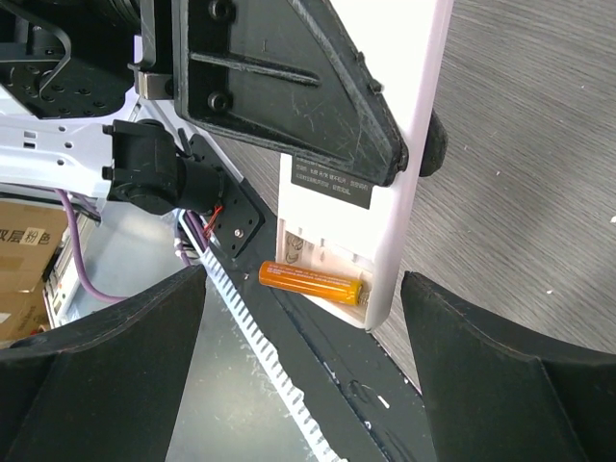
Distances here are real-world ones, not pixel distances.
(1) Determine the distance from the spot at pixel (363, 62) to the spot at pixel (299, 179). Reply in plain English.
Solution: It's about 4.8 centimetres.
(2) Determine the distance from the spot at pixel (514, 351) to the spot at pixel (117, 309). Reply in plain English.
Solution: It's about 9.2 centimetres.
(3) Determine the distance from the spot at pixel (183, 31) to the spot at pixel (133, 209). Reply in plain English.
Solution: It's about 57.7 centimetres.
(4) From the camera, how far is the spot at pixel (299, 179)? Reply in plain English.
Solution: It's about 14.1 centimetres away.
